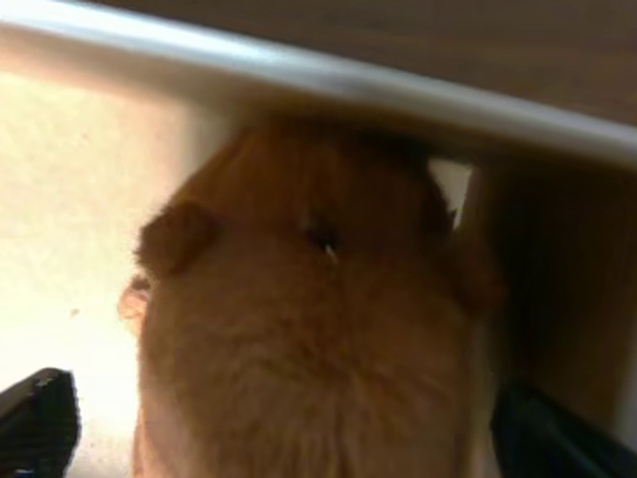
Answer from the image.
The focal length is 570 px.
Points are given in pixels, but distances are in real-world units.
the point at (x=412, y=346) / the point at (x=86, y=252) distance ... 11.5 centimeters
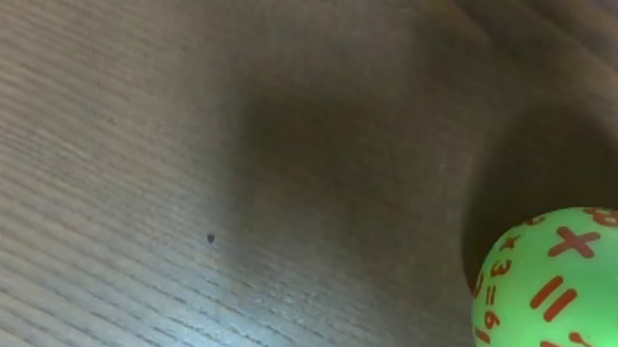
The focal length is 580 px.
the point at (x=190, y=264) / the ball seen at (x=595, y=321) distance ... 13.2 centimeters
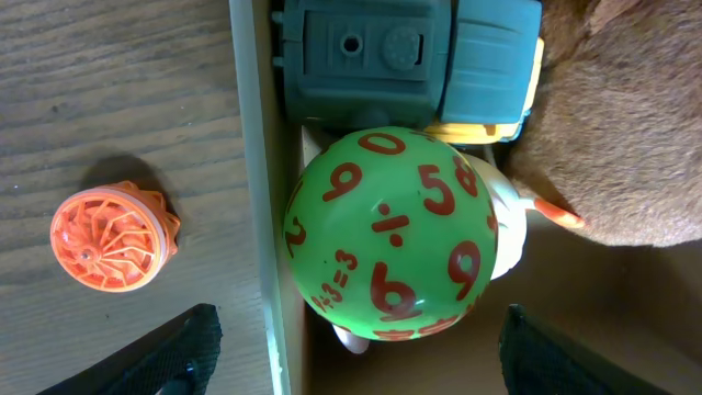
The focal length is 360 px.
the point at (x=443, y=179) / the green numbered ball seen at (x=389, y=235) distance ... 2.1 centimeters
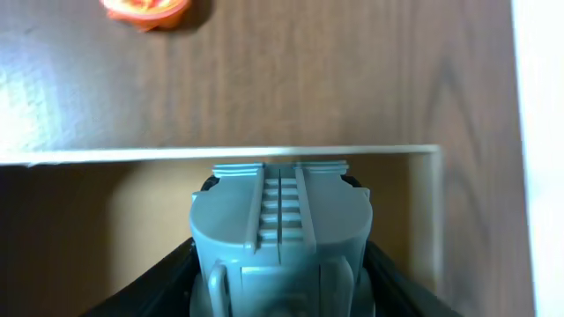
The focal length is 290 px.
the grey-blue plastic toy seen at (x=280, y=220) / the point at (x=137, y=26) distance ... 15.1 centimeters
